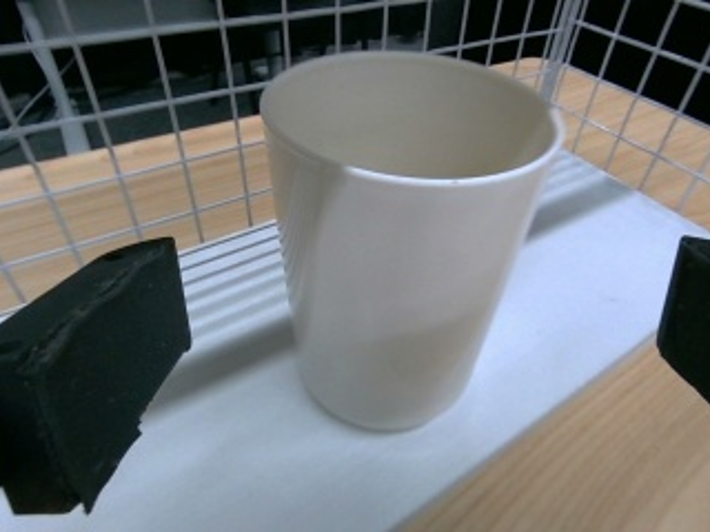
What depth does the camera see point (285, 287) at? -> Point (285, 287) sits about 21.3 centimetres away.
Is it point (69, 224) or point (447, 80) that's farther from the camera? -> Point (69, 224) is further away.
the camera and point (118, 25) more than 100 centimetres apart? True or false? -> true
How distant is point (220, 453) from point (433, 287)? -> I'd say 9.5 centimetres.
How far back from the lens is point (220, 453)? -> Maybe 15.7 centimetres.
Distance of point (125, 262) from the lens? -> About 7.6 centimetres from the camera.
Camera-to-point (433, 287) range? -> 11.1 centimetres, roughly.
